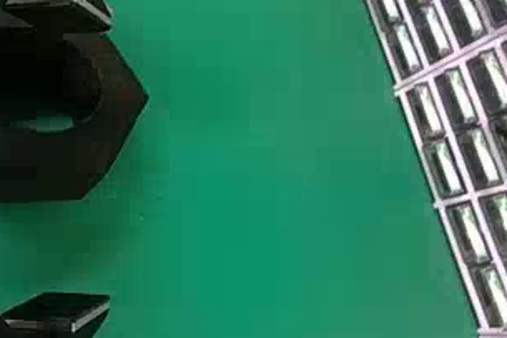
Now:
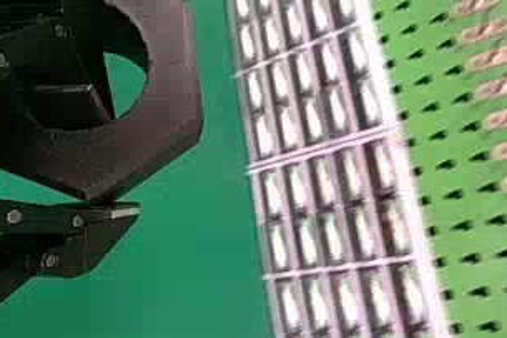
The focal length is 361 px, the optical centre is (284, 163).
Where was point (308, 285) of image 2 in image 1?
[493, 206]
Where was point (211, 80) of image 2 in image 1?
[338, 0]
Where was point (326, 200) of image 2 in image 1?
[503, 102]
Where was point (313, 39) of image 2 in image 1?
out of view
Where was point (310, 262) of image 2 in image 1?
[491, 179]
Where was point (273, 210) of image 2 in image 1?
[433, 129]
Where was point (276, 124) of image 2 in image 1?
[421, 30]
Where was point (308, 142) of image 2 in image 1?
[468, 39]
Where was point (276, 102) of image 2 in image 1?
[416, 5]
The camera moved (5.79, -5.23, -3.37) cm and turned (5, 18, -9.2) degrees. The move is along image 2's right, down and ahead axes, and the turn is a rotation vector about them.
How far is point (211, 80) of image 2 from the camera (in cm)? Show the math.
In image 1: (338, 0)
Lens distortion: small
Without the rotation = (338, 0) rotated by (-5, -18, 9.2) degrees = (246, 39)
Disparity in y = 39 − 80 = -41 px
Pixels from centre = 39 − 163 = -124 px
Depth = (focal length × move down − pixels from centre × move ahead) ÷ disparity = (361 × (-5.23) − (-124) × (-3.37)) ÷ (-41) = (-1888.03 − 417.88) ÷ (-41) = -2305.91 ÷ (-41) = 56.2 cm
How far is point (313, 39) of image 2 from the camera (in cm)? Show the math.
In image 1: out of view, so can't triangulate
Depth by eye ≈ 54.7 cm
